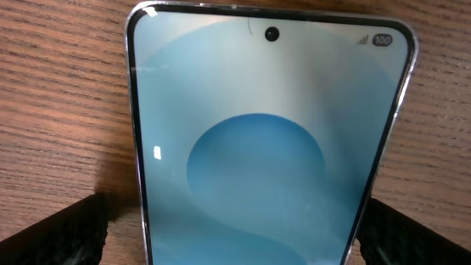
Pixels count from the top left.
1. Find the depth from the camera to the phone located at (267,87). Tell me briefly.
Looks like 71 mm.
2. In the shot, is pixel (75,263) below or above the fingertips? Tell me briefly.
Pixel (75,263) appears below the fingertips in the shot.
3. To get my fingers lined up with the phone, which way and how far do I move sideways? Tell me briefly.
9 mm right, roughly.
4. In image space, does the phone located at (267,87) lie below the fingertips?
No.
